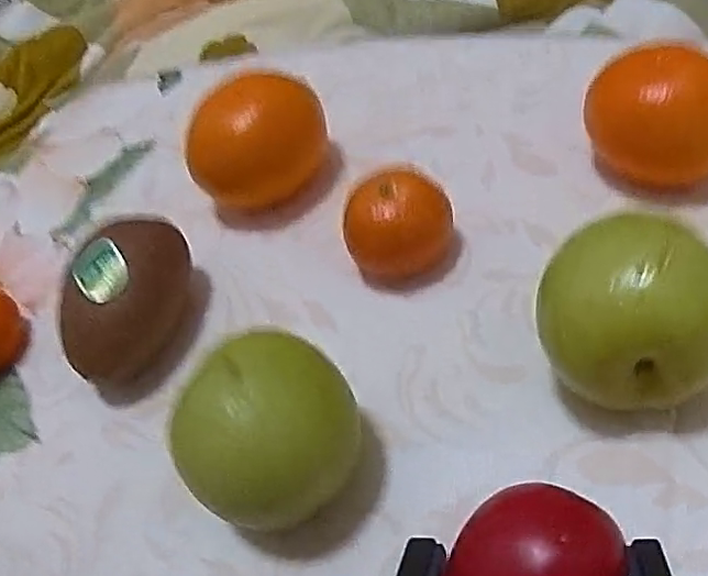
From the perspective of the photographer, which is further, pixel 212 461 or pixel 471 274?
pixel 471 274

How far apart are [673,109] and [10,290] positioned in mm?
302

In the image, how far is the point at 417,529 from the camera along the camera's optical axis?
0.175 m

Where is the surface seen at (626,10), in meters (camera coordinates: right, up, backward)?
(0.216, 0.248, -0.515)

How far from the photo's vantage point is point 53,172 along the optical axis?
0.366 m

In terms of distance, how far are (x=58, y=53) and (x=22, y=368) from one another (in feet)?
2.589

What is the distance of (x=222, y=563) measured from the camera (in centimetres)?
18.6

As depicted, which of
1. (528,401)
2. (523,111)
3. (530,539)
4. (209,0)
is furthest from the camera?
(209,0)

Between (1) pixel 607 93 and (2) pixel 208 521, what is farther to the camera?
(1) pixel 607 93

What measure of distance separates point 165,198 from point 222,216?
42mm

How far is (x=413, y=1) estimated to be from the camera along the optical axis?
0.711 metres

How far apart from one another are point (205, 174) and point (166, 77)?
17.1 centimetres

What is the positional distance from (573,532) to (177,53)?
77.4 centimetres

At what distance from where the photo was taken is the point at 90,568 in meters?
0.199

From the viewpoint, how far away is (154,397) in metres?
0.234

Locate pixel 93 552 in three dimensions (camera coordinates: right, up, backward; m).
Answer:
(-0.091, -0.082, -0.202)

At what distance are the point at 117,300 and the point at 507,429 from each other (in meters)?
0.135

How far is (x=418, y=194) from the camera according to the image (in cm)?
21.8

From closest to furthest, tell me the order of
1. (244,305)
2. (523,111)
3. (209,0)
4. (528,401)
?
(528,401)
(244,305)
(523,111)
(209,0)

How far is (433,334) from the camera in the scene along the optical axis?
0.704 feet

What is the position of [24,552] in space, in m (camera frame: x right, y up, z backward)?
(-0.125, -0.087, -0.211)

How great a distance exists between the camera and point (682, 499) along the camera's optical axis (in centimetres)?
15.6

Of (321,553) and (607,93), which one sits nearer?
(321,553)
